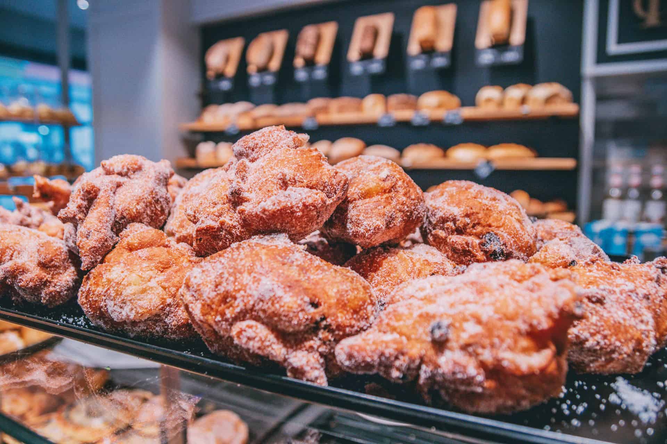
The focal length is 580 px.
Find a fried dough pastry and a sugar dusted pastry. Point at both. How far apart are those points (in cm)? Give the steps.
Fried dough pastry: pixel (474, 337), depth ≈ 29.5 cm
Sugar dusted pastry: pixel (277, 306), depth ≈ 31.1 cm
Gap across the image ≈ 10.2 cm
Depth gap = 31.1 - 29.5 = 1.6 cm
Straight-line distance = sqrt(gap across the image^2 + depth gap^2) = sqrt(10.2^2 + 1.6^2) = 10.3 cm
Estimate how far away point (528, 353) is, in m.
0.293
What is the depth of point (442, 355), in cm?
29.8
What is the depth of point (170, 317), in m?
0.345
